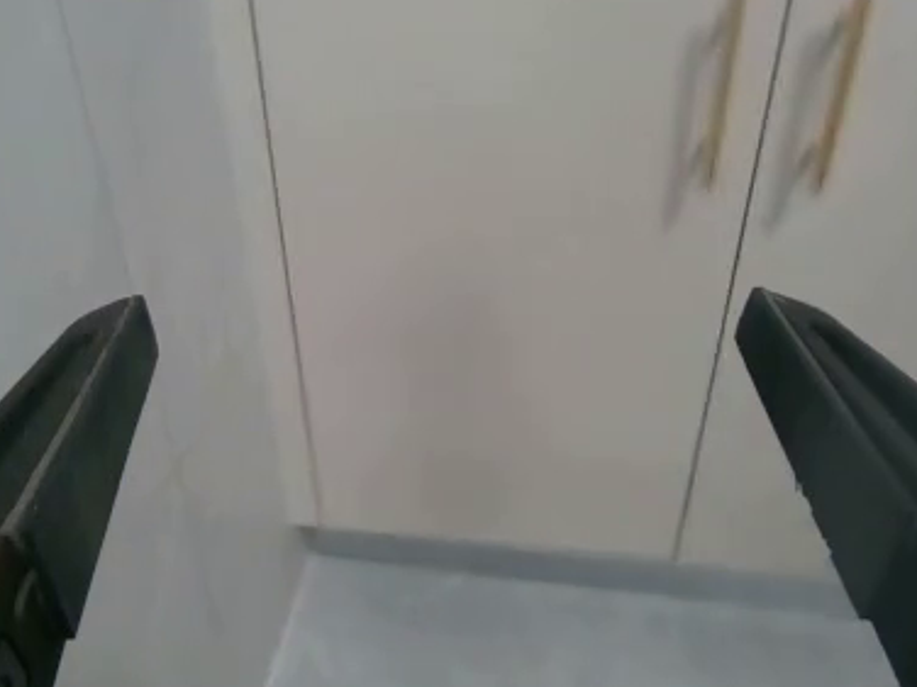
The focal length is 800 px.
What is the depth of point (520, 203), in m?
0.682
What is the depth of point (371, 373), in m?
0.810
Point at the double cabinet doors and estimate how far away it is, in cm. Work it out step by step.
Pixel: (518, 271)
Edges: (289, 239), (737, 231)
Size in pixels = √((737 - 289)² + (239 - 231)²) = 448 px
Actual size ≈ 39.4 cm
Depth = focal length · actual size / size in pixels = 800 · 39.4 / 448 = 70.4 cm
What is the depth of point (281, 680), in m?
0.906
